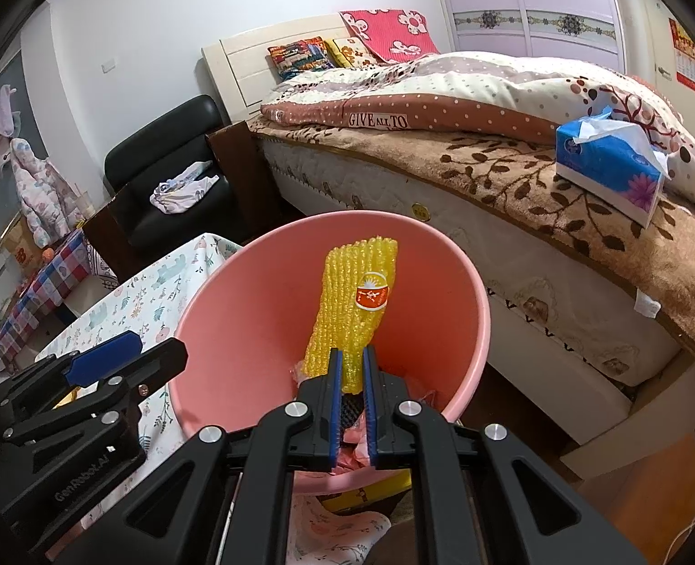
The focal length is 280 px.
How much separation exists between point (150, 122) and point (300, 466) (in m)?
1.95

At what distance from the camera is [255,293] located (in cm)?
25.8

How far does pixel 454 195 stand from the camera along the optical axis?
1.232 ft

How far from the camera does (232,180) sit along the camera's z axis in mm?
1109

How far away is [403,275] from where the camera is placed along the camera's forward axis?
24.1cm

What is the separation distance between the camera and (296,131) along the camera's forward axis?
735 millimetres

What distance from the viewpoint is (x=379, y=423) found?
0.07 m

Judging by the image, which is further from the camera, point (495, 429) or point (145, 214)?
point (145, 214)

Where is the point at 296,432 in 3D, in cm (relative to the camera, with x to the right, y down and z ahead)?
(-1.5, 4.3, 7.2)

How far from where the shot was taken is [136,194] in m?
1.19

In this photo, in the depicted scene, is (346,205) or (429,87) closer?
(429,87)

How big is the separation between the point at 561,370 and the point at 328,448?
44.3 centimetres

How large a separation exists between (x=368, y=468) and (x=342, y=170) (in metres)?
0.64

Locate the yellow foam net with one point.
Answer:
(357, 302)

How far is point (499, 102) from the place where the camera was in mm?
294

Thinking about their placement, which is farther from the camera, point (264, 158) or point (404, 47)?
point (404, 47)

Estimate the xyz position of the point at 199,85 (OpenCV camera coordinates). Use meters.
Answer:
(-0.959, -1.267, 1.274)

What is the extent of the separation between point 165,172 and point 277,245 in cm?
149.3
